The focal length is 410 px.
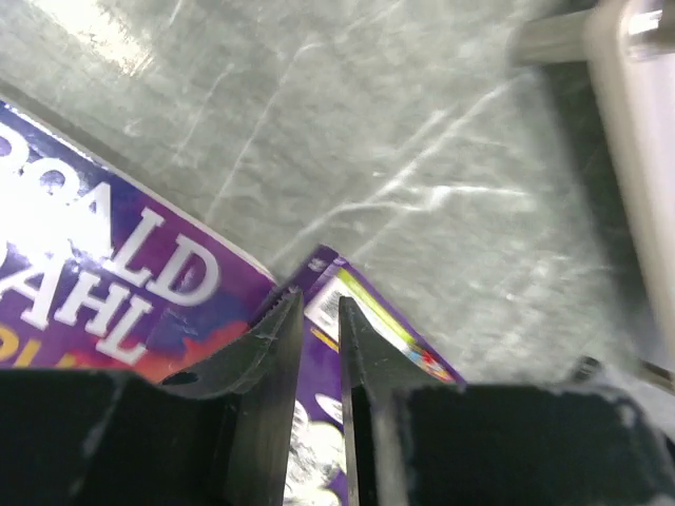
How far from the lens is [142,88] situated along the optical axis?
14.9cm

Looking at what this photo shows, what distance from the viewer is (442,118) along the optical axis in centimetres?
22.4

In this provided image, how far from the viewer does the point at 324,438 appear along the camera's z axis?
21.7 cm

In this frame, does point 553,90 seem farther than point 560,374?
No

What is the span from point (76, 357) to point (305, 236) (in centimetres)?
10.6

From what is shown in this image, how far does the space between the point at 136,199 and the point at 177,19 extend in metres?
0.068

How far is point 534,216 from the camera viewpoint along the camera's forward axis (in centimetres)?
29.4

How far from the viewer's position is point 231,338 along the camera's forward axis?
9.9cm

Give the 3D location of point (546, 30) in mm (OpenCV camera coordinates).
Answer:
(113, -121, 219)

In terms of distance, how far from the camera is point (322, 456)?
0.221m

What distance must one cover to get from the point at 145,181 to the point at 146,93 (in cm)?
3.2

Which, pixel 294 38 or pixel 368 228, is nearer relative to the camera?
pixel 294 38

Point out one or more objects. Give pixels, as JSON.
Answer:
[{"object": "purple cover", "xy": [371, 316]}]

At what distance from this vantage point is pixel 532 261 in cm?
31.0

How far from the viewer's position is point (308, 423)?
0.686 ft

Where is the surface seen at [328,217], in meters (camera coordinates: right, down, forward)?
(-0.004, -0.019, 0.206)

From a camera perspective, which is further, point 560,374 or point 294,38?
point 560,374

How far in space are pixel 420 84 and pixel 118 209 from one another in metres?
0.155
